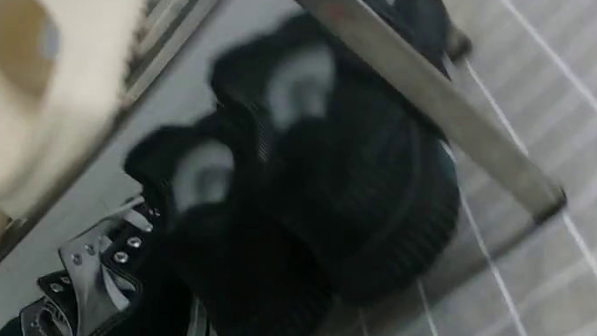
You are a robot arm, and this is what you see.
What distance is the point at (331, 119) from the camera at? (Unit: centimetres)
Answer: around 45.3 centimeters
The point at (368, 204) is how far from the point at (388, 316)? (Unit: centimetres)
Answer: around 12.4 centimeters
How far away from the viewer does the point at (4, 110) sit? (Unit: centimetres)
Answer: around 45.0 centimeters
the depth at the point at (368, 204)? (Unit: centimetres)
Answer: around 45.0 centimeters
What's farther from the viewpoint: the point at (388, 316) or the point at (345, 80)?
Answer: the point at (388, 316)
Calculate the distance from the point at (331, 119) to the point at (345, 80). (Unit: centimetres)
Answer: around 2.5 centimeters
